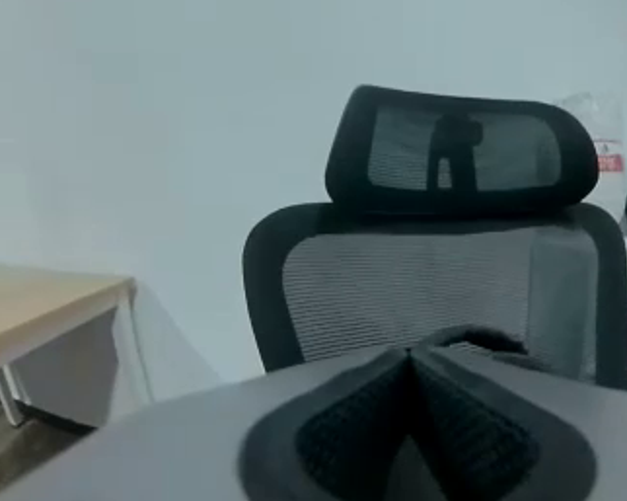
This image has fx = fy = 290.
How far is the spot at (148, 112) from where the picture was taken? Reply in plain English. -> As far as I can tell, the spot at (148, 112) is 33.1 inches from the camera.
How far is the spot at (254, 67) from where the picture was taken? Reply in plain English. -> As far as I can tell, the spot at (254, 67) is 31.1 inches from the camera.
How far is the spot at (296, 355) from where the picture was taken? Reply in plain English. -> As far as I can tell, the spot at (296, 355) is 12.3 inches from the camera.
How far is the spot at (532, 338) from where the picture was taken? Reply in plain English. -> As far as I can tell, the spot at (532, 338) is 11.4 inches from the camera.
